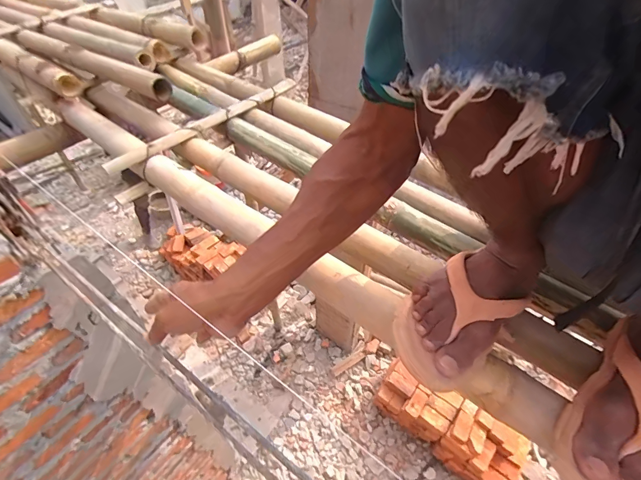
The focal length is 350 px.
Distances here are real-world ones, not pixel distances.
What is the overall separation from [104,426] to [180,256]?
1771 millimetres

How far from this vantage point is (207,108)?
2.789ft

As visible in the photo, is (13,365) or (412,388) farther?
(412,388)

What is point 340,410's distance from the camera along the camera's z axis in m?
2.190

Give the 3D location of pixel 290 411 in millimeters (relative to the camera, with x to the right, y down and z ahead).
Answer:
(-186, 1065, 2147)

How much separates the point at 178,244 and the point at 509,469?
98.58 inches

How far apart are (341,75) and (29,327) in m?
1.031

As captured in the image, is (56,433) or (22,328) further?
(56,433)

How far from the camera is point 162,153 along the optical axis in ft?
2.151

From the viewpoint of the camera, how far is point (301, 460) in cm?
200.4

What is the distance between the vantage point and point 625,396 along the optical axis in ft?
1.065

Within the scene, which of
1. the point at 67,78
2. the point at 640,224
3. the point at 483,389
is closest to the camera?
the point at 640,224

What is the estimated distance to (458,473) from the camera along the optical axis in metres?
1.981

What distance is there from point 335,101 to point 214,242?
1.816 m

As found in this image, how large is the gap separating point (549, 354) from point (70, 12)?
4.692 feet

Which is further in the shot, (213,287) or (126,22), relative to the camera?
(126,22)

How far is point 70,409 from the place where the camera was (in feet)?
2.644

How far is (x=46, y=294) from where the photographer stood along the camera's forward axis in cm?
64.8

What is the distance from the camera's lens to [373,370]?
2340 millimetres

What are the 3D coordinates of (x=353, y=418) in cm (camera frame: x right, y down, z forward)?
(20.5, 112.0, 216.7)

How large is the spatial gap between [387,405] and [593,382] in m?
1.865

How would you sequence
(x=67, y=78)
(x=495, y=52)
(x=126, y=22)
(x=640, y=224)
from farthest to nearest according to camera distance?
(x=126, y=22) > (x=67, y=78) > (x=640, y=224) > (x=495, y=52)

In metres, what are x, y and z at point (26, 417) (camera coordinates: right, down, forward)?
(-0.616, 0.373, 0.726)
